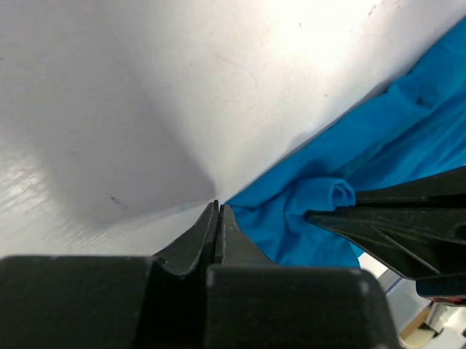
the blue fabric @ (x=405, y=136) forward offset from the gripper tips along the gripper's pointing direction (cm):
7.4
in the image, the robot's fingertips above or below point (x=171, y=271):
above
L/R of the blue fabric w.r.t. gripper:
right
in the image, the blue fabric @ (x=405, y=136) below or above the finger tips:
above
